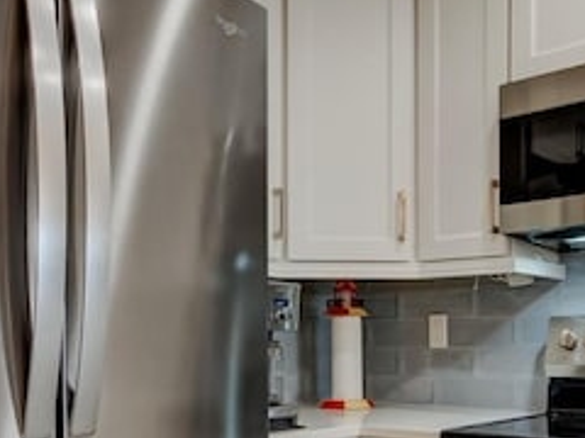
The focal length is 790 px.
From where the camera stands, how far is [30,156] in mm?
1115

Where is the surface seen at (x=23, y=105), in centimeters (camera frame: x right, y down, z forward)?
(-36, -15, 113)

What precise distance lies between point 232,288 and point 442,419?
1.00 meters

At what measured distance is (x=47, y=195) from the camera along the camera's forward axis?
1101 mm

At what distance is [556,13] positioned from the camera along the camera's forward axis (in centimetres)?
210

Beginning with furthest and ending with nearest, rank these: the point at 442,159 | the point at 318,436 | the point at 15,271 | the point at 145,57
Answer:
the point at 442,159 > the point at 318,436 > the point at 145,57 > the point at 15,271

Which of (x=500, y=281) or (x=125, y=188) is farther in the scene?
(x=500, y=281)

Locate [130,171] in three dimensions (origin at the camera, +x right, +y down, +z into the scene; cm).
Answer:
(-25, -7, 127)

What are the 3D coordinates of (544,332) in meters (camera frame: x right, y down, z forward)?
(0.76, 0.34, 2.30)

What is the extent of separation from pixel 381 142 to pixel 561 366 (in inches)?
33.0

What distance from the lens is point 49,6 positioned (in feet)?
3.82

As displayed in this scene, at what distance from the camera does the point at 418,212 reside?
2.35m

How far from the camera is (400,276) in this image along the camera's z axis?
233 cm

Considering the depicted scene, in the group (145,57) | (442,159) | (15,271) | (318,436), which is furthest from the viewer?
(442,159)

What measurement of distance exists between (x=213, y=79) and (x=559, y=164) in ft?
3.31

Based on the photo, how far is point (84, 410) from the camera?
113 cm

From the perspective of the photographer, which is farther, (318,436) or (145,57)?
(318,436)

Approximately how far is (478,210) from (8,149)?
4.68 ft

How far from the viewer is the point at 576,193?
6.45 ft

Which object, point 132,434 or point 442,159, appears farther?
point 442,159

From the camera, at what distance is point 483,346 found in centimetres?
244

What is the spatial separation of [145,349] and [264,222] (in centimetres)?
40

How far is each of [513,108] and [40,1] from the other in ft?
4.41
